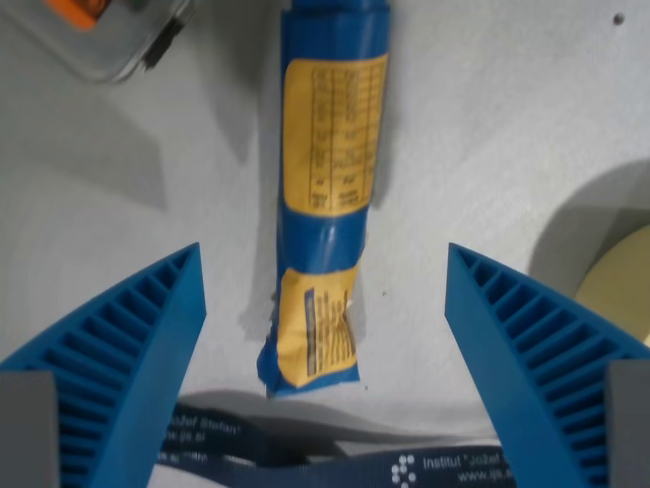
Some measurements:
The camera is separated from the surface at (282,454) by 270 mm.
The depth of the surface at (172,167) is 230 mm.
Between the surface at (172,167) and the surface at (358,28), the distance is 90 mm.
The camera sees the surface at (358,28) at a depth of 180 mm.
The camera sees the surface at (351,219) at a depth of 206 mm.
